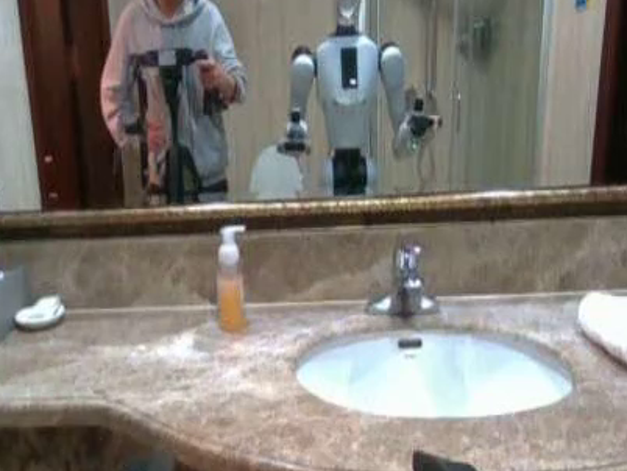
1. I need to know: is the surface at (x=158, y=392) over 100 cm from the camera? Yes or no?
no
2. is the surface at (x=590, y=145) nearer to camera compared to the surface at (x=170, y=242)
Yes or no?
no
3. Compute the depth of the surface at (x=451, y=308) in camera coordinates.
approximately 82.8 cm
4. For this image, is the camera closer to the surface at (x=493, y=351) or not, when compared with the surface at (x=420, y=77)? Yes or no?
yes
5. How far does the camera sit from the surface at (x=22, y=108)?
approximately 118.9 cm
